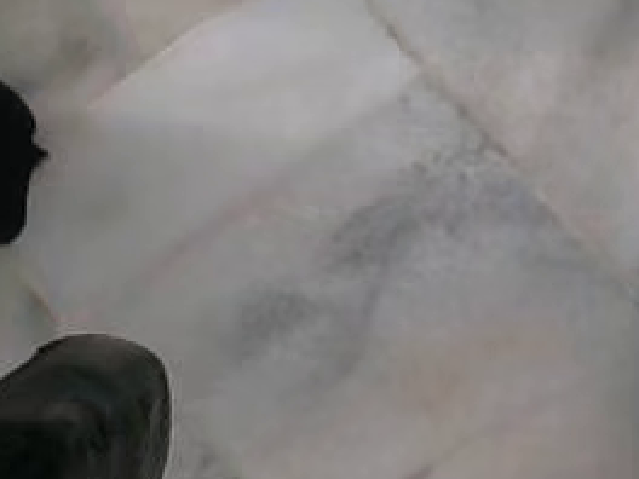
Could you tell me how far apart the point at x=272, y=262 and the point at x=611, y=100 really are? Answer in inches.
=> 9.5 inches
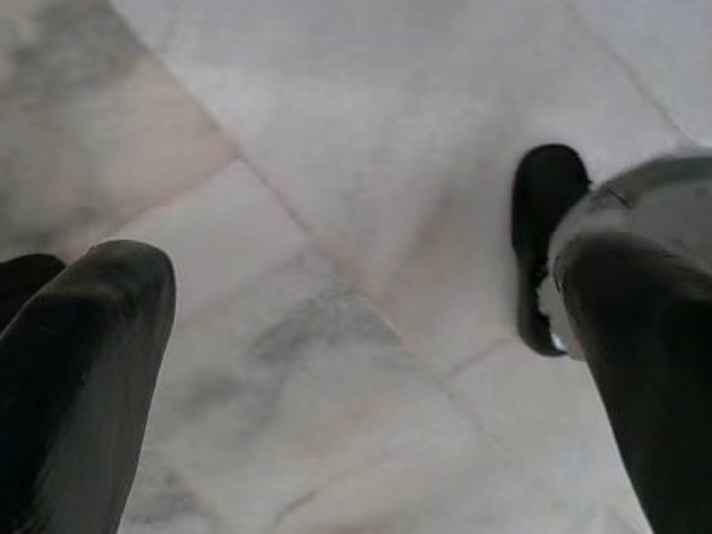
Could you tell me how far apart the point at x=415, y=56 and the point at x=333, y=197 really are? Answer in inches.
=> 6.0 inches
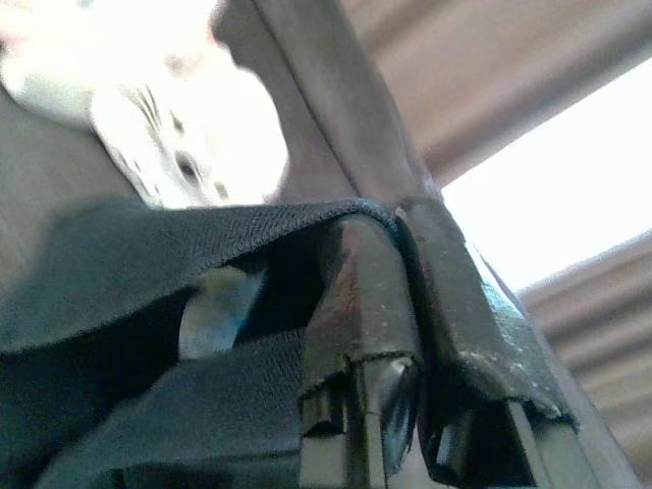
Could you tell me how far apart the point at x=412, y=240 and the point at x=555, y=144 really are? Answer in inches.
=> 46.9 inches
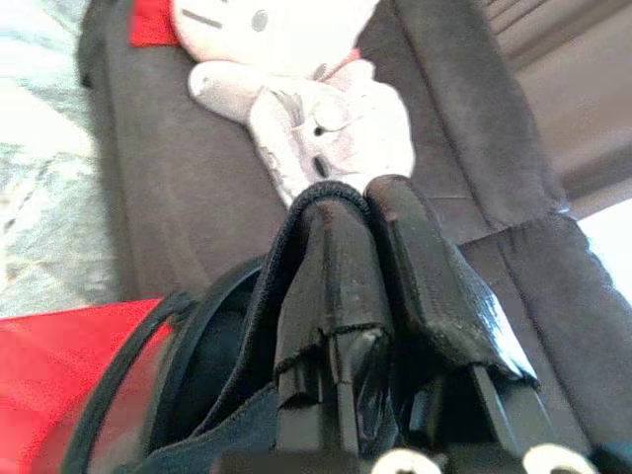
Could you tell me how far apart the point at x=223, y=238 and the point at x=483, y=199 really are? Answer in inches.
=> 25.5 inches
